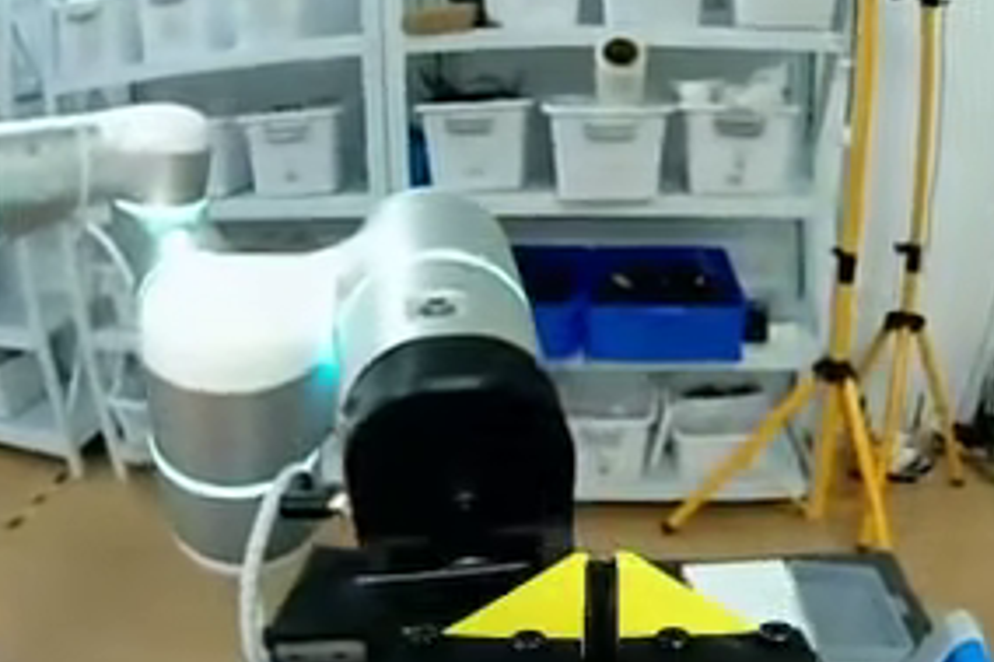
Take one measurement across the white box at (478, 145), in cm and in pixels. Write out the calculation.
Real size: about 25.2 cm
Edges: (428, 145), (526, 145)
Size in pixels = 526 - 428 = 98 px
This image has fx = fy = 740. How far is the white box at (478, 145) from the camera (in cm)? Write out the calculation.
Depth = focal length * real size / size in pixels = 740 * 25.2 / 98 = 190.3 cm
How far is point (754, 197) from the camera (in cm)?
182.6
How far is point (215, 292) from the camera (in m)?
0.324
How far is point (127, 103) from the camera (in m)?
2.211
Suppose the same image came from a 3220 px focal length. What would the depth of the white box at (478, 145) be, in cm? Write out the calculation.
Depth = focal length * real size / size in pixels = 3220 * 25.2 / 98 = 828.0 cm
